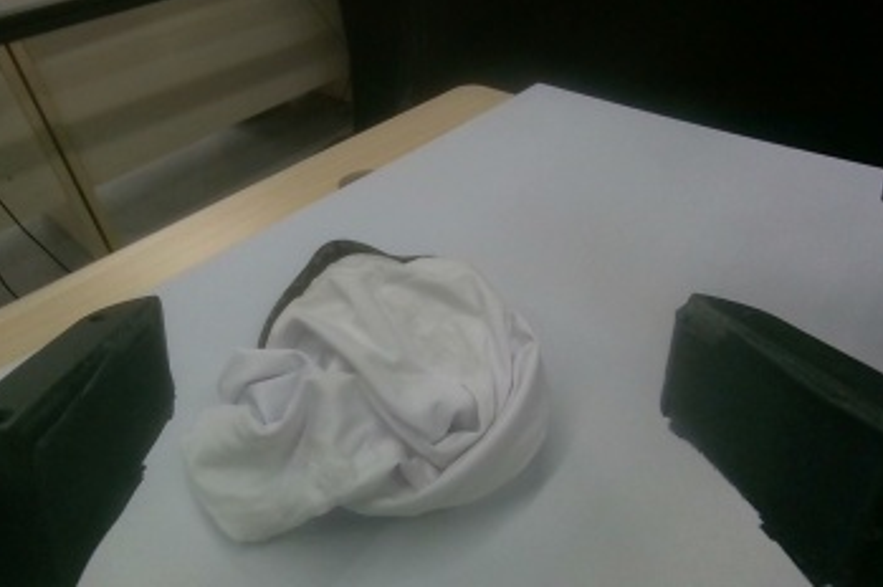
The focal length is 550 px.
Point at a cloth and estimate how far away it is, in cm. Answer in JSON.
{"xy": [383, 380], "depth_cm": 24.6}
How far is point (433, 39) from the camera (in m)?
1.235
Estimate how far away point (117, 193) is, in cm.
170.2
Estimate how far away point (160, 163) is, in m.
1.821
